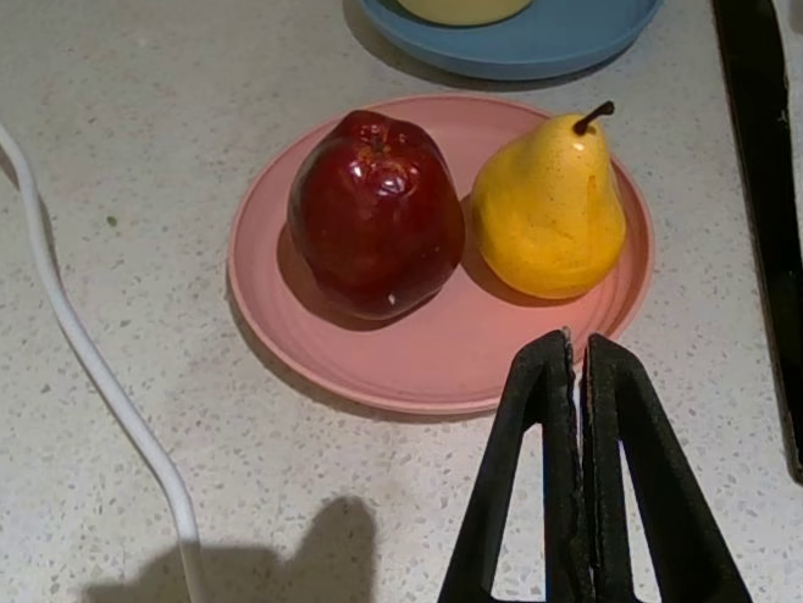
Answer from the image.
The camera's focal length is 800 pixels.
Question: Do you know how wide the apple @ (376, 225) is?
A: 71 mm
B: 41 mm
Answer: A

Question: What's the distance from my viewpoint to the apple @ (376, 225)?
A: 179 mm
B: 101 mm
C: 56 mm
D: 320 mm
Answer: D

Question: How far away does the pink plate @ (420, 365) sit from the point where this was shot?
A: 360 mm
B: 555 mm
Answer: A

